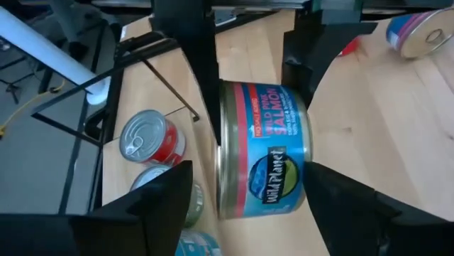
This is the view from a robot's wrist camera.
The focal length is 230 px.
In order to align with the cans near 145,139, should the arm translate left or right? For the cans near 145,139, it's left.
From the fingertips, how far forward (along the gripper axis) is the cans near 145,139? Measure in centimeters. Estimated 22.2 centimeters.
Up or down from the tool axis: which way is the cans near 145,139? Move down.
